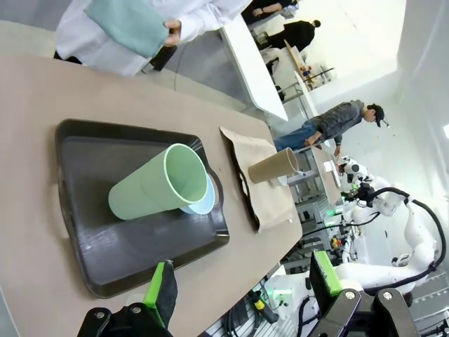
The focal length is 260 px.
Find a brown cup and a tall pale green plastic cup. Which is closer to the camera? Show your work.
Brown cup: at (281, 164), depth ≈ 80.2 cm
Tall pale green plastic cup: at (153, 192), depth ≈ 33.0 cm
Compare the depths: 33.0 < 80.2
Closer: tall pale green plastic cup
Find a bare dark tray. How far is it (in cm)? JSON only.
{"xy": [119, 252], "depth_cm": 38.7}
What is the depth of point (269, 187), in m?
0.99
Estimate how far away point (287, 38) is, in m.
4.11
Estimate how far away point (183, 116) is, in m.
0.68
